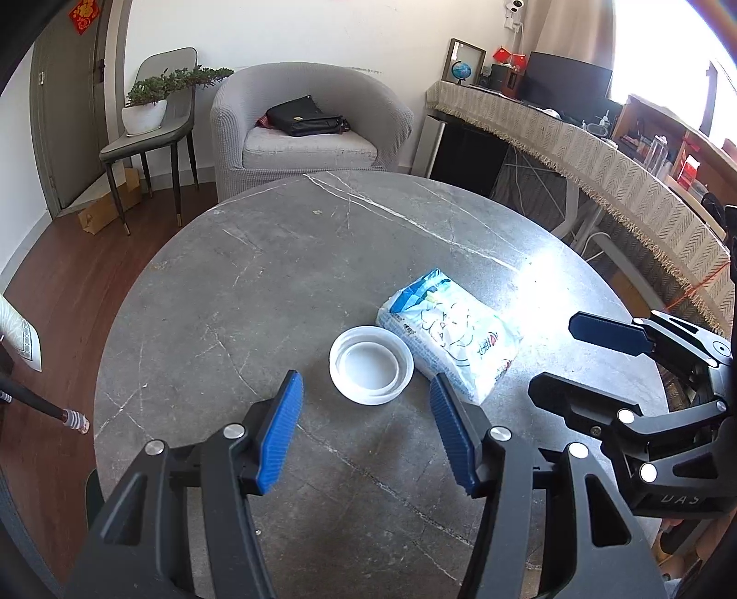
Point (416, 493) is 0.0 in above the tabletop.
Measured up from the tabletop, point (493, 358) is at 0.7 in.
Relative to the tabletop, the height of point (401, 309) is 0.7 in.
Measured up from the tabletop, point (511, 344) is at 0.7 in.
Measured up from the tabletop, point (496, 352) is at 0.7 in.
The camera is 4.9 in above the tabletop.
